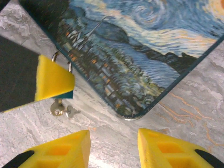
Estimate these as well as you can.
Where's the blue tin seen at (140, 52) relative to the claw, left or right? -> Right
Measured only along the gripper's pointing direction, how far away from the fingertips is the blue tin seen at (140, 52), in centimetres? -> ~2.8 centimetres
